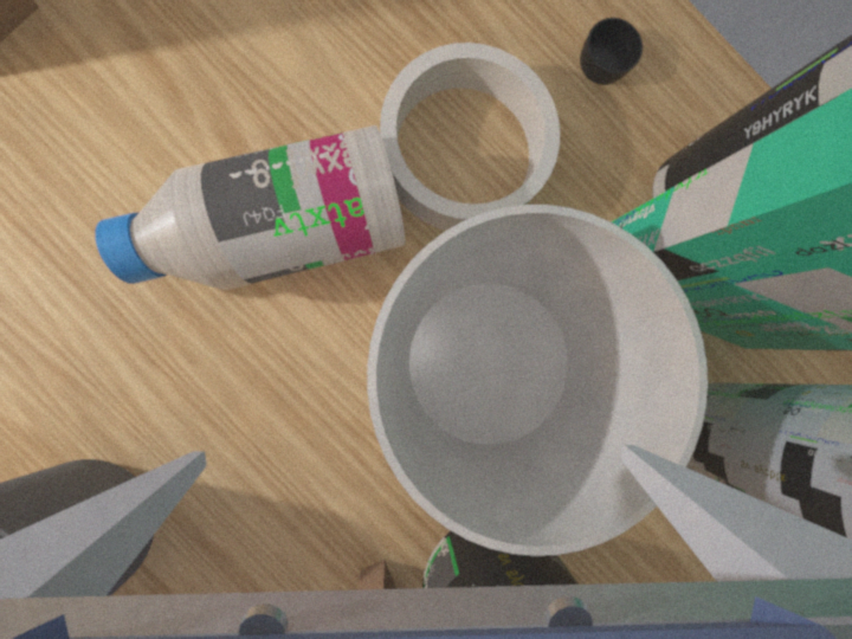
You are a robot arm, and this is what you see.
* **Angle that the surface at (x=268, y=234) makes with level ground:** 35 degrees
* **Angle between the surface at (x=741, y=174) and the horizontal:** 90 degrees
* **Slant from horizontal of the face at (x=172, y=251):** 43 degrees
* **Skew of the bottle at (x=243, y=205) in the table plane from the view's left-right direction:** 15 degrees
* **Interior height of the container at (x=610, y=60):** 1.0 centimetres
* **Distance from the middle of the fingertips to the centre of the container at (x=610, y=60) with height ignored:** 22.4 centimetres
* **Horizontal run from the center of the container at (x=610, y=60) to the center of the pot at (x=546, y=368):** 18.9 centimetres
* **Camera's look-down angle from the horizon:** 85 degrees
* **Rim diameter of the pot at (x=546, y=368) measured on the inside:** 11.4 centimetres
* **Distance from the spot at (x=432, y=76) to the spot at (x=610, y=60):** 10.8 centimetres
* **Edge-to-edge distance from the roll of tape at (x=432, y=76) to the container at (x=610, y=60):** 4.0 centimetres
